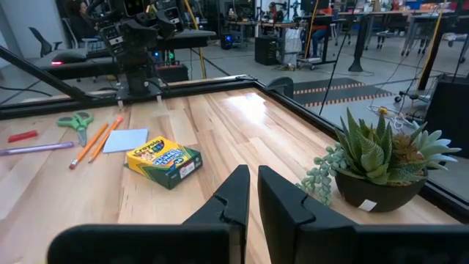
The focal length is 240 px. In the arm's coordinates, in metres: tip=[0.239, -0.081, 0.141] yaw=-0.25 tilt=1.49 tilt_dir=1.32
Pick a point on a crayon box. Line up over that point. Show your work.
Crayon box: pixel (162, 163)
Where the gripper would land: below the image
Offset right in the image ≈ -0.122 m
Offset up in the image ≈ 0.220 m
Image right, in the arm's axes = (cos(yaw), sin(yaw)) = (cos(-0.25), sin(-0.25)) = (0.969, -0.247)
Image up, in the arm's axes = (-sin(yaw), cos(yaw)) = (0.247, 0.969)
Move = offset right × image right + offset up × image up = -0.122 × (0.969, -0.247) + 0.220 × (0.247, 0.969) = (-0.064, 0.243) m
Goal = tip + move = (0.239, -0.081) + (-0.064, 0.243) = (0.175, 0.162) m
Length of the move = √((-0.064)² + 0.243²) = 0.251 m
Lined up already (within 0.02 m)? 0.251 ≥ 0.02, so no
